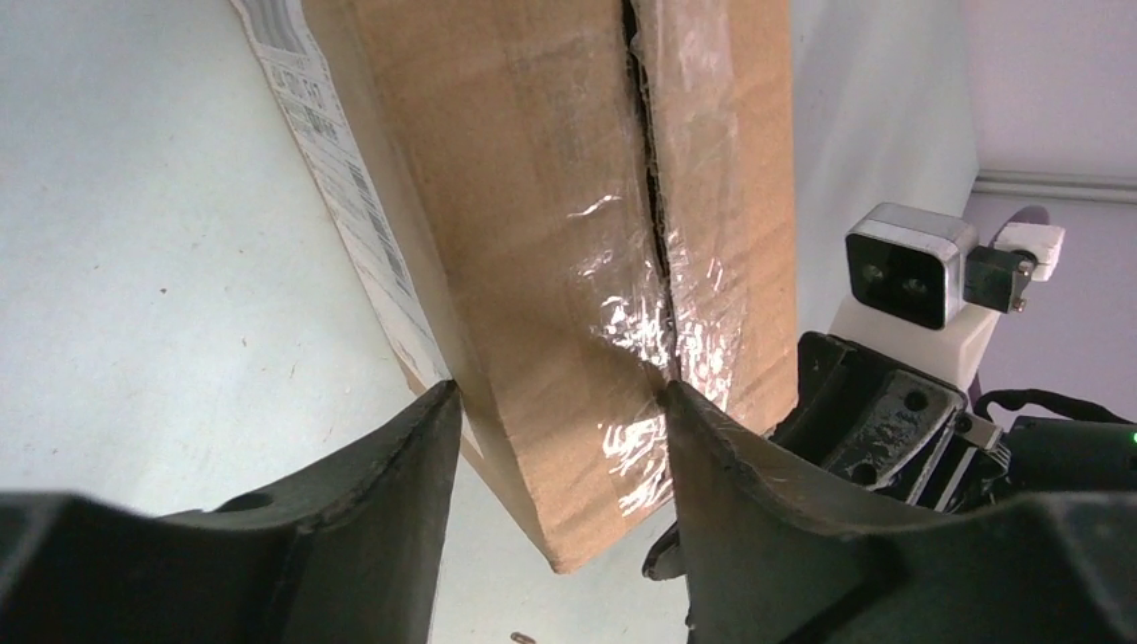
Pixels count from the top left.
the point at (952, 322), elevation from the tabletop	15.2 centimetres
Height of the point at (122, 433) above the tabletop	0.0 centimetres
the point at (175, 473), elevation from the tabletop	0.0 centimetres
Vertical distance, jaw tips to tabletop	10.1 centimetres
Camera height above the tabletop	19.8 centimetres
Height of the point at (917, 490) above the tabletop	16.1 centimetres
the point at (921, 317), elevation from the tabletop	14.2 centimetres
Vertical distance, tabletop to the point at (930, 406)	15.8 centimetres
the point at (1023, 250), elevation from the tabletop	16.7 centimetres
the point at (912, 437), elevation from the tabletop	15.7 centimetres
